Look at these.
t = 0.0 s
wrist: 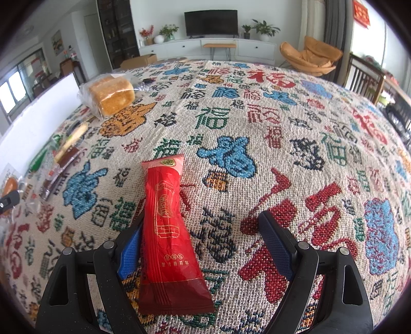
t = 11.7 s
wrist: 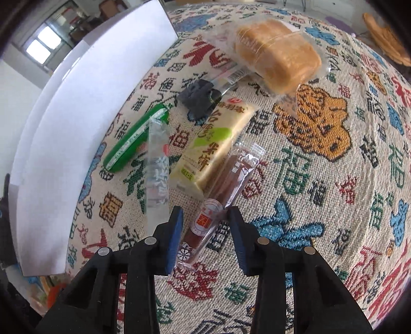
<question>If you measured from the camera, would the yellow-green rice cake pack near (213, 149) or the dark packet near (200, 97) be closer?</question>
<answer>the yellow-green rice cake pack</answer>
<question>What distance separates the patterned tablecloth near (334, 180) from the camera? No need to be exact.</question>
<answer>11 centimetres</answer>
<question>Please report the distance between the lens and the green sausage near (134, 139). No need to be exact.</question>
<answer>15 centimetres</answer>
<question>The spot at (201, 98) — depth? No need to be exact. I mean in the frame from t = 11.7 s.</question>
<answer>15 centimetres</answer>
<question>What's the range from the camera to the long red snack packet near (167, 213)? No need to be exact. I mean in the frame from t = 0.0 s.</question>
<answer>10 centimetres</answer>
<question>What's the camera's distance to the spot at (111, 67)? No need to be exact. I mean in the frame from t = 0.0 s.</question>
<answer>256 centimetres</answer>
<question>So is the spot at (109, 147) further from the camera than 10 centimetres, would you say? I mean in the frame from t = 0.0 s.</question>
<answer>yes</answer>
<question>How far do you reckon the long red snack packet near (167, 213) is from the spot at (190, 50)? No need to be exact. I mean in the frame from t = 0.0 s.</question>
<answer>288 centimetres</answer>
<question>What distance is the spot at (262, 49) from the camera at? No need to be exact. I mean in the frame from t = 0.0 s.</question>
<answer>186 centimetres</answer>
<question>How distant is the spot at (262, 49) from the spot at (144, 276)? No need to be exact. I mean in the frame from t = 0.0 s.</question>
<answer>286 centimetres</answer>
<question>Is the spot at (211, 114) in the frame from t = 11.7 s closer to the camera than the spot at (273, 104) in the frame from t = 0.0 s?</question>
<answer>yes</answer>
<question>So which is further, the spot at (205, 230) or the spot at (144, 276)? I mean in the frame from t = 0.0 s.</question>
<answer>the spot at (205, 230)</answer>
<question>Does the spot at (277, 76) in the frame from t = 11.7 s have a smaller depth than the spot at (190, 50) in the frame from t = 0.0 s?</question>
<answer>yes</answer>
